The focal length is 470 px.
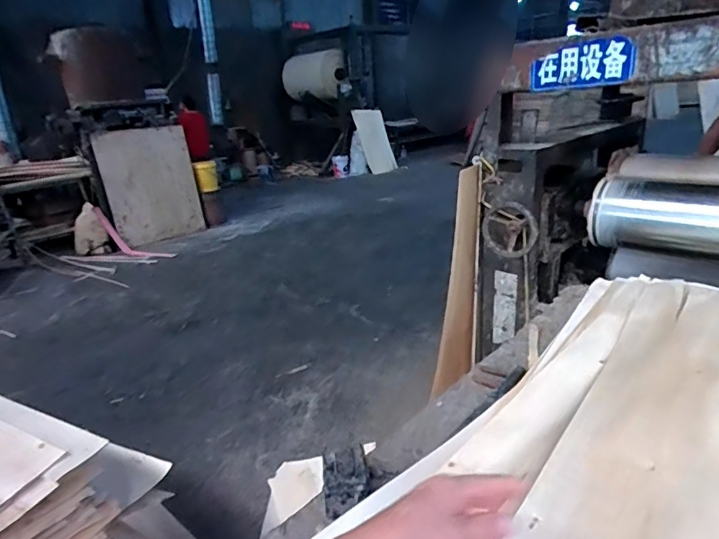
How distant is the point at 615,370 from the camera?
0.821 metres

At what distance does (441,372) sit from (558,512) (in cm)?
107.2

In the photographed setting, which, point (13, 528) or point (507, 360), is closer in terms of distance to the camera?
point (13, 528)

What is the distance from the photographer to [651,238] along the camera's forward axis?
1.337 meters

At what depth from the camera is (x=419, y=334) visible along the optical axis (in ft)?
8.791

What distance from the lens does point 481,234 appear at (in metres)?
1.395

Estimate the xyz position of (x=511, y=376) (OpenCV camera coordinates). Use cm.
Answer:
(32.4, 22.8, 99.9)

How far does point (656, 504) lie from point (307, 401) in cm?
188.5

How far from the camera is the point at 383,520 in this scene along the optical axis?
0.351 metres

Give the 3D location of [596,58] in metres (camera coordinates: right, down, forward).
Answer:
(0.539, -0.480, 1.069)

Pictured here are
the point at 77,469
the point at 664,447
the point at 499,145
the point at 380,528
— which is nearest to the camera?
the point at 380,528

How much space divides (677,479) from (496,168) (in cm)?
93.1

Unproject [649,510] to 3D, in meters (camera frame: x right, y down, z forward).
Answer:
(0.322, 0.267, 0.521)

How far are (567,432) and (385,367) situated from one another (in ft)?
5.953

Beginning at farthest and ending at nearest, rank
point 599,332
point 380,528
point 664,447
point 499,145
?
point 499,145 > point 599,332 > point 664,447 > point 380,528

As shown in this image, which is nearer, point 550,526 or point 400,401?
point 550,526

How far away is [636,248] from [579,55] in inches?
25.33

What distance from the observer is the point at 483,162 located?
4.334ft

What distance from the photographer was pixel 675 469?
0.569m

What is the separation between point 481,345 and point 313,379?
1.129 metres

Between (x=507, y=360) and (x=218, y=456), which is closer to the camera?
(x=507, y=360)

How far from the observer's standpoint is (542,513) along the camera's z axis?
557 mm

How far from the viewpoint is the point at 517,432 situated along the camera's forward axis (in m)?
0.731
